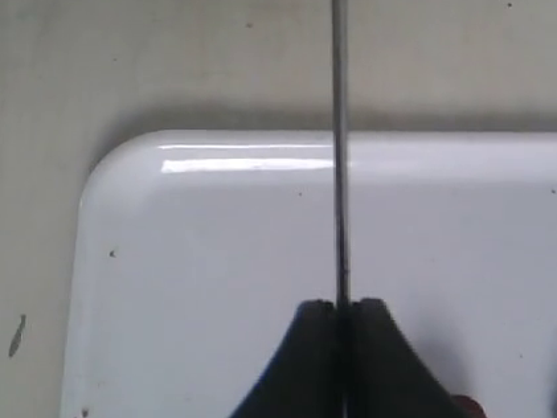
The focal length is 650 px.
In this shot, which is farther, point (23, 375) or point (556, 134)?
point (556, 134)

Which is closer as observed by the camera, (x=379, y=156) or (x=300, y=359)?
(x=300, y=359)

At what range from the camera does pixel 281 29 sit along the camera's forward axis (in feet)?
0.931

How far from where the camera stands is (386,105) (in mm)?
275

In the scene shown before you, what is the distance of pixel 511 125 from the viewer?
27.6cm

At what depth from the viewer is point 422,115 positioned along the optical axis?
0.274 m

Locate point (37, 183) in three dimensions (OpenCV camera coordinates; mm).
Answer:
(-89, -10, 252)

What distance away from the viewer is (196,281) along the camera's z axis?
24.1cm

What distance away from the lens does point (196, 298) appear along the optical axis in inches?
9.40

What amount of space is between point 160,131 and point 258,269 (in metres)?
0.065

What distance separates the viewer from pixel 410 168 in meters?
0.261

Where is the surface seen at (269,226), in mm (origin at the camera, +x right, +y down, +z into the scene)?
(-3, 7, 250)

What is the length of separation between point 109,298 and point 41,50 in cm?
10.8

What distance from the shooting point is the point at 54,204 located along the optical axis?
0.818ft

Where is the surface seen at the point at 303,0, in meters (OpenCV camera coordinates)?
(0.011, -0.094, 0.290)

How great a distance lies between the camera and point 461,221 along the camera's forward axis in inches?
10.09

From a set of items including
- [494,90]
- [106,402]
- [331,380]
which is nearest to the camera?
[331,380]

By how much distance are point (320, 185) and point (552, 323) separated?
0.336 feet

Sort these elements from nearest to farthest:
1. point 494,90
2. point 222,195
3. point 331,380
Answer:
point 331,380, point 222,195, point 494,90

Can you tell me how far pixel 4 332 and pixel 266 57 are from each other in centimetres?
14.4

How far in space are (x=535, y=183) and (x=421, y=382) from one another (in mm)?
201

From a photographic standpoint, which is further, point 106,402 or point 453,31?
point 453,31

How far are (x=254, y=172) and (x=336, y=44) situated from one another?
72mm
